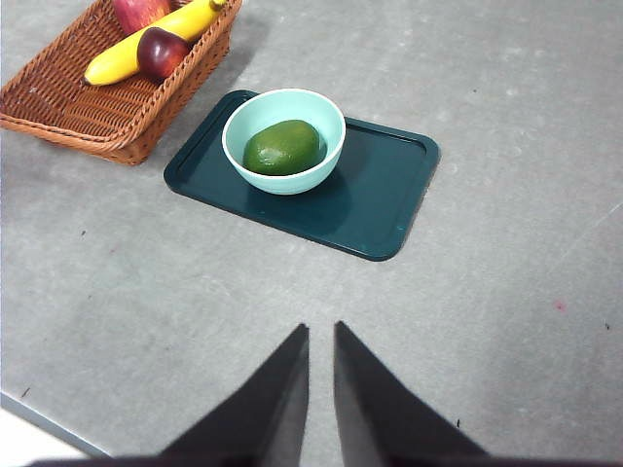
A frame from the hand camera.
Prompt: What's the range from the camera to the spot at pixel [389, 240]? Give it in cm. Roughly is fine. Answer in a sentence.
Response: Its depth is about 41 centimetres.

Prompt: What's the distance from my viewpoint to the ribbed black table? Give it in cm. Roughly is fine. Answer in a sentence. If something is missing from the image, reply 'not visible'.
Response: not visible

Prompt: please estimate depth for the teal bowl
Give it in cm. Roughly is fine. Tell me briefly. If something is missing from the image, reply 'not visible'.
Response: Roughly 44 centimetres from the viewpoint.

Prompt: How far is the avocado @ [282, 147] to the spot at pixel [229, 374]? Give it in cm. Roughly is fine. Tell me briefly. If something is missing from the image, reply 'not visible'.
Response: Straight line: 21 centimetres.

